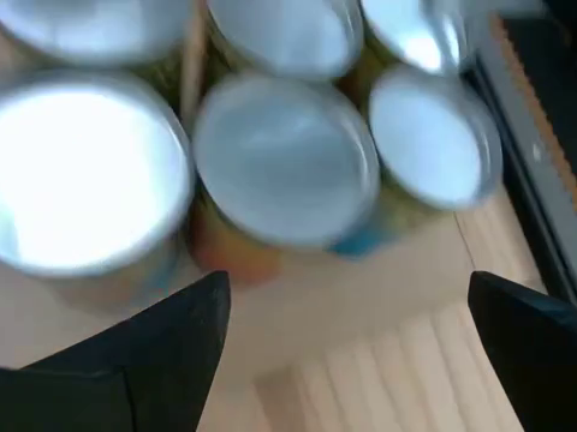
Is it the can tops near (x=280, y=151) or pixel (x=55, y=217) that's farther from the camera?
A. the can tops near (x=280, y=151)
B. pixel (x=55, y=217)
A
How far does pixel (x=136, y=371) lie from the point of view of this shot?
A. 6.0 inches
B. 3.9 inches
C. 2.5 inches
C
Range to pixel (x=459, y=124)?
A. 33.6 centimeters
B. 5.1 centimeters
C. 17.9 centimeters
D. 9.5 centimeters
C
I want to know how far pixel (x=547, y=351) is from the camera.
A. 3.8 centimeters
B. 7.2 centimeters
B
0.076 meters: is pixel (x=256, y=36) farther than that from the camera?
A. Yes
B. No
A
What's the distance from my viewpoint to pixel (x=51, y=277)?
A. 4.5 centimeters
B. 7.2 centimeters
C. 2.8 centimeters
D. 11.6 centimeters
D
